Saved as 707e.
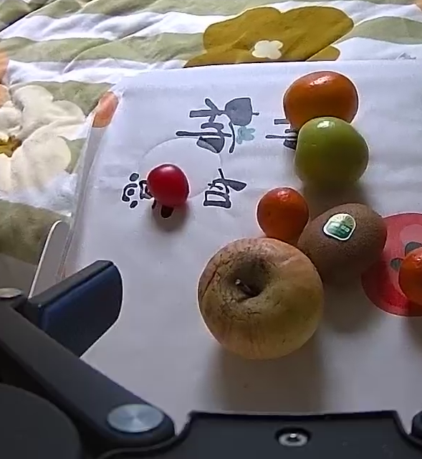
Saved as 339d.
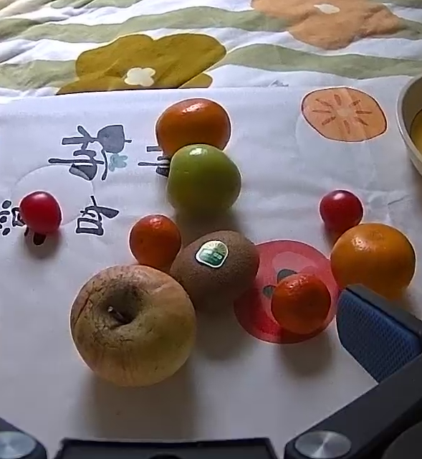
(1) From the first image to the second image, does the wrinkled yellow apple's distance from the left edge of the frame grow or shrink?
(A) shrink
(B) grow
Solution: (A)
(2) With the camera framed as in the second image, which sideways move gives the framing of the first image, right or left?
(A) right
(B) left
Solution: (B)
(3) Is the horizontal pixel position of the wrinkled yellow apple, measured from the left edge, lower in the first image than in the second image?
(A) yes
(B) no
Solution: (B)
